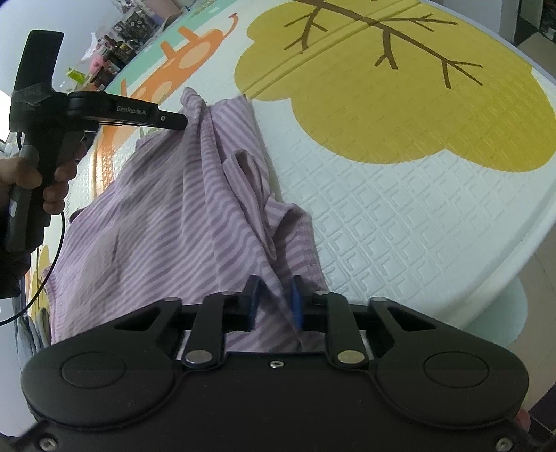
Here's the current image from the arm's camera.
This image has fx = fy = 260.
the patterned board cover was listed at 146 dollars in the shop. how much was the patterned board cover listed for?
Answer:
it was listed at 146 dollars.
The lilac-and-white striped garment at <167, 216> is how far from the camera? Tell me briefly.
Answer:
I'd say 9.2 in.
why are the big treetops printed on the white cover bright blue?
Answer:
they're not blue, they're a mustard yellow.
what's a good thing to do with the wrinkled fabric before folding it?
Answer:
smooth it out flat
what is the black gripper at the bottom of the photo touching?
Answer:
the light purple striped cloth
If you measured straight from the point at <415, 205> to the lilac-and-white striped garment at <167, 216> with a ruler, what would you get? Tell me briefly.
Answer:
That's roughly 8.4 in.
